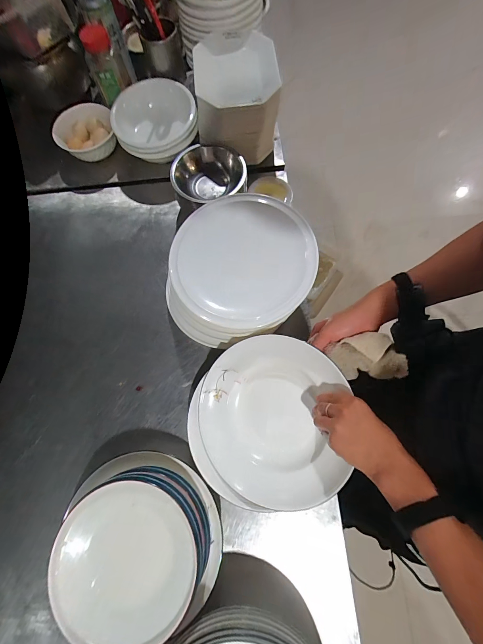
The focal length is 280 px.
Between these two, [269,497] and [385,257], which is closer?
[269,497]

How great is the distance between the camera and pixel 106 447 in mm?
598

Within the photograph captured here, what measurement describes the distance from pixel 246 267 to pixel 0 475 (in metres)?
0.69

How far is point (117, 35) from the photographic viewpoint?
2.532 feet

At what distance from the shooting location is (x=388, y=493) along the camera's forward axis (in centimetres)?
35.2

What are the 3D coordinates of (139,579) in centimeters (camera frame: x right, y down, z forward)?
(-16.3, 41.1, 44.4)

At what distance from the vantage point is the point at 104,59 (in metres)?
0.73

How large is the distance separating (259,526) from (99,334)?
54.8 cm

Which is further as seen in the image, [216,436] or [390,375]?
[216,436]

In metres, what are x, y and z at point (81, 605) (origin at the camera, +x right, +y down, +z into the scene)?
(-0.239, 0.425, 0.417)

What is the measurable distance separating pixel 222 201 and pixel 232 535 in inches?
26.84

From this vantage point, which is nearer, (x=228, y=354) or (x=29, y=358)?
(x=228, y=354)

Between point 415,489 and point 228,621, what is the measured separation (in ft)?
1.21

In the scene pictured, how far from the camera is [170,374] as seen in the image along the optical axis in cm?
64.7

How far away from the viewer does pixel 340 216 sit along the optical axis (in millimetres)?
1670

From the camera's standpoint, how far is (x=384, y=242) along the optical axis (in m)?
1.65

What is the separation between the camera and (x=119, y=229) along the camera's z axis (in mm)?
783

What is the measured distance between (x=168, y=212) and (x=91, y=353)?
42.5 centimetres

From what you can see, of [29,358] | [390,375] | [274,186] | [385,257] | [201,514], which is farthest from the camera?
[385,257]

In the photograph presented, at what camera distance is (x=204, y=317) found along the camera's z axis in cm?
54.6

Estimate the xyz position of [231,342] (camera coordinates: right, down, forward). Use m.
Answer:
(-0.020, 0.043, 0.583)

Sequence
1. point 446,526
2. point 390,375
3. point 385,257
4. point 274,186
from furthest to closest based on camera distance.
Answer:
1. point 385,257
2. point 274,186
3. point 390,375
4. point 446,526

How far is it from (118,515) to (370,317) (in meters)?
0.53
